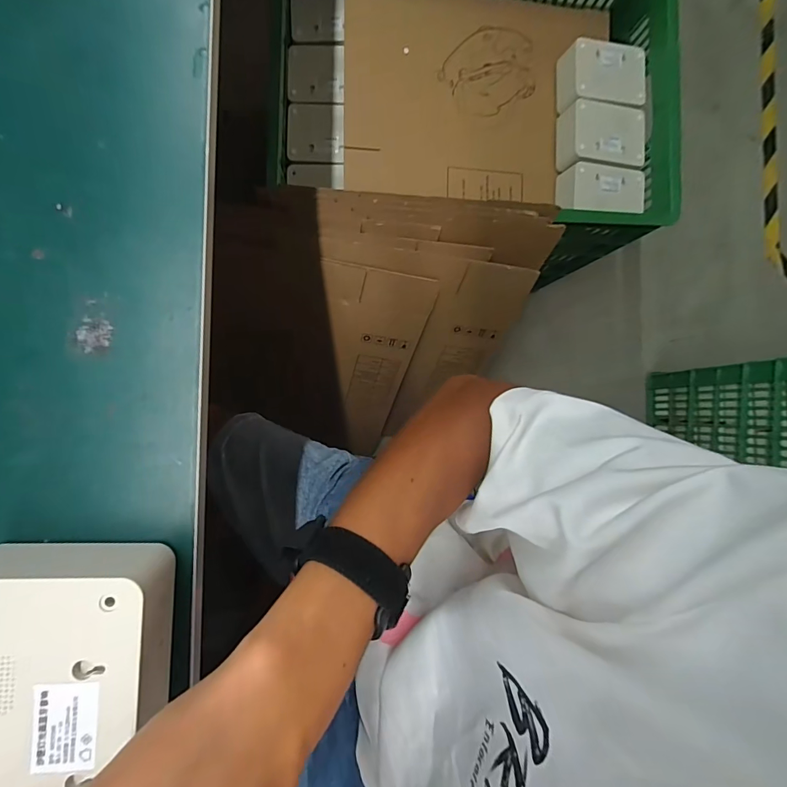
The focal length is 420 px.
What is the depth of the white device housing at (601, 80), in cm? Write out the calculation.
Edge pixels: (556, 75), (645, 75)
Physical size ~ 16.0 cm
Size in pixels = 645 - 556 = 89 px
Distance = focal length * physical size / size in pixels = 420 * 16.0 / 89 = 75.5 cm
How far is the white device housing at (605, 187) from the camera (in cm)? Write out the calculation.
Edge pixels: (555, 183), (644, 192)
Physical size ~ 15.8 cm
Size in pixels = sqrt((644 - 555)**2 + (192 - 183)**2) = 89 px
Distance = focal length * physical size / size in pixels = 420 * 15.8 / 89 = 74.6 cm
